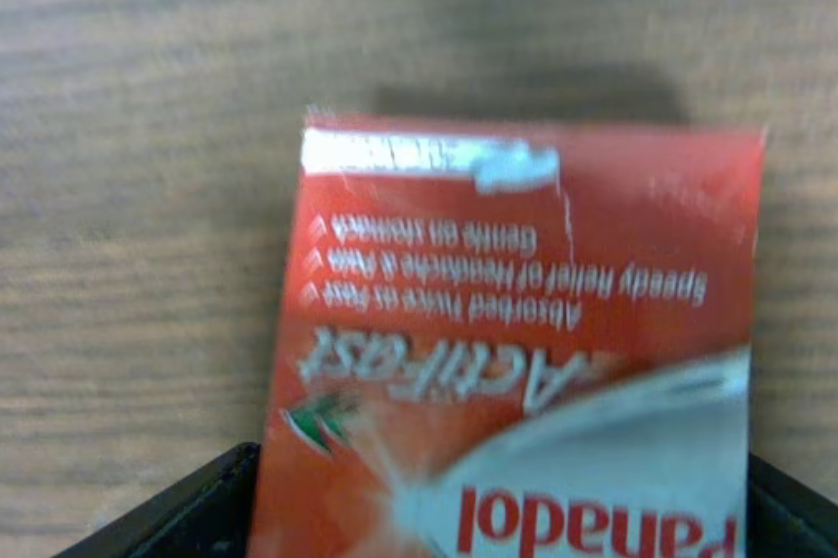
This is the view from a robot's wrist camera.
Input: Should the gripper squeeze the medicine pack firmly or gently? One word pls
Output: Gently
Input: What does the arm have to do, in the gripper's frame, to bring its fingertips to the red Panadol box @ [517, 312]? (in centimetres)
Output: right by 0.7 cm, up by 3.5 cm and back by 0.6 cm
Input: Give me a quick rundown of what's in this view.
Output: A red Panadol ActiFast box appears upside down at the bottom center, with dark gripper parts on either side of it. Behind it is a brown wood-grain surface, and the picture is somewhat blurry.
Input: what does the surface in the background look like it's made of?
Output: Wood or wood-look laminate
